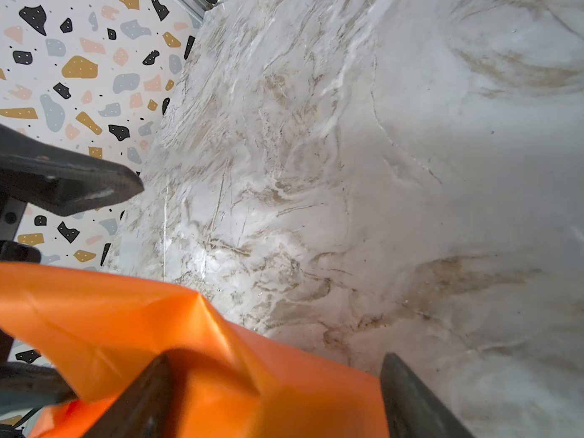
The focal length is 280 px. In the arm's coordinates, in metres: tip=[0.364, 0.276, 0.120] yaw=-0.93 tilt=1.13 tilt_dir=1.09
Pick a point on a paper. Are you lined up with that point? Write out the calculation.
Paper: pixel (272, 416)
Spot straight below the gripper: (278, 368)
Gap right in the picture ≈ 0.012 m, after correcting for the viewing angle (in raw pixels, the point is left of the landing spot)
Gap up in the picture ≈ -0.010 m
Picture right, in the arm's axes = (cos(yaw), sin(yaw)) = (cos(-0.93), sin(-0.93)) = (0.598, -0.802)
Picture up, in the arm's axes = (-sin(yaw), cos(yaw)) = (0.802, 0.598)
Move = gap right · picture right + gap up · picture up = 0.012 · (0.598, -0.802) + (-0.010) · (0.802, 0.598) = (-0.001, -0.016) m
Goal = tip + move = (0.364, 0.276) + (-0.001, -0.016) = (0.363, 0.260) m
Distance to move = √((-0.001)² + (-0.016)²) = 0.016 m
Lined up (within 0.02 m)? 0.016 < 0.02, so yes
